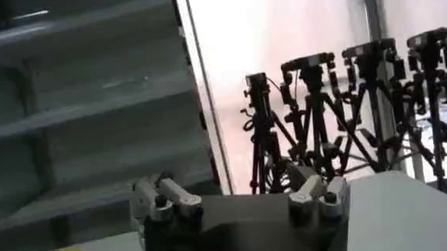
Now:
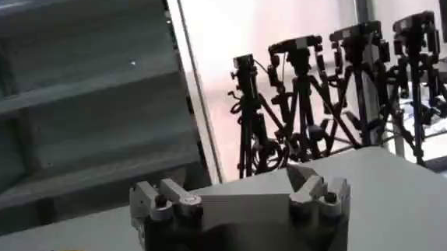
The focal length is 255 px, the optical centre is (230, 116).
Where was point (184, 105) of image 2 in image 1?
[198, 121]
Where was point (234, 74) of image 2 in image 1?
[246, 92]
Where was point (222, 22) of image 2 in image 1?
[234, 40]
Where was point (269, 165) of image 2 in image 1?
[282, 183]
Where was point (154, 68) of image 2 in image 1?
[169, 87]
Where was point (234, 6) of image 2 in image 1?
[245, 25]
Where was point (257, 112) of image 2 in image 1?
[270, 130]
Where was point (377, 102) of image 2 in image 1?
[393, 119]
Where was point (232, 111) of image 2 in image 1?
[245, 128]
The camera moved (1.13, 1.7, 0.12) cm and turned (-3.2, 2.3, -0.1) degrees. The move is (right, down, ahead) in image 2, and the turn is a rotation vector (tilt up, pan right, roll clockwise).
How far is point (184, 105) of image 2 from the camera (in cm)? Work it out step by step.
In image 1: (198, 121)
Lens distortion: small
Corrected for the turn = (198, 121) rotated by (3.2, -2.3, 0.1) degrees = (188, 107)
Shift in x = 188 - 184 = 4 px, too small to triangulate
Depth by eye ~ 132.6 cm
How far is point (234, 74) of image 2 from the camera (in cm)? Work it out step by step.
In image 1: (246, 92)
Lens distortion: small
Corrected for the turn = (246, 92) rotated by (3.2, -2.3, 0.1) degrees = (236, 78)
Shift in y = 78 - 74 = 4 px, too small to triangulate
Depth by eye ~ 113.8 cm
